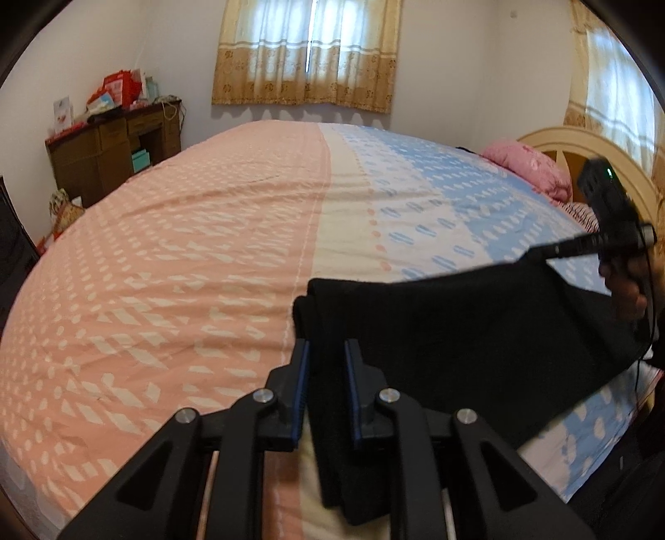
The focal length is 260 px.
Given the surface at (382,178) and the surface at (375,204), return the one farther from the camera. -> The surface at (382,178).
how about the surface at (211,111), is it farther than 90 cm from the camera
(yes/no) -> Yes.
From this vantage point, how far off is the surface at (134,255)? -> 17.8 cm.
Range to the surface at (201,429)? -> 6.2 cm.
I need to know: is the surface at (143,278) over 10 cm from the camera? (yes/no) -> Yes.
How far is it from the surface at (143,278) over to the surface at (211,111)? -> 233.4 cm.
